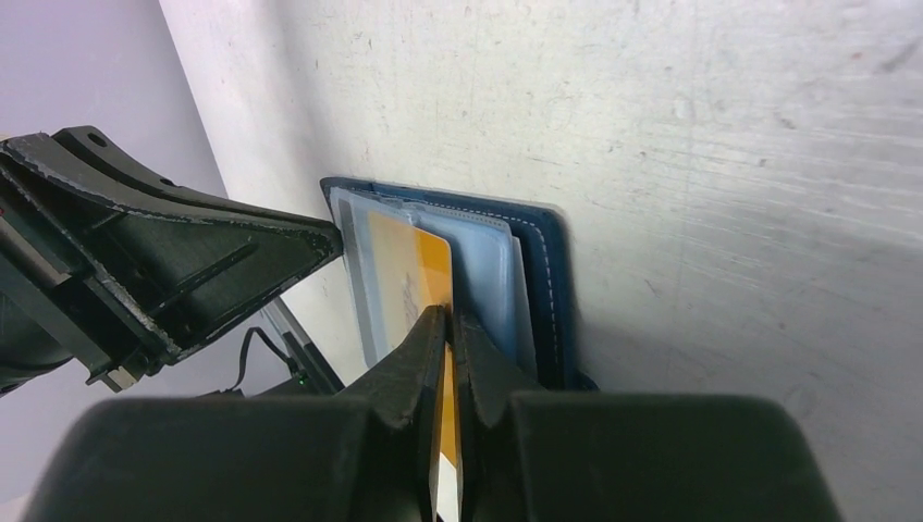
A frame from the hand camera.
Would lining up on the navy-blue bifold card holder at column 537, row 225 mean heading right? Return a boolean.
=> true
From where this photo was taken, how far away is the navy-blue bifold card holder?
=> around 0.108 m
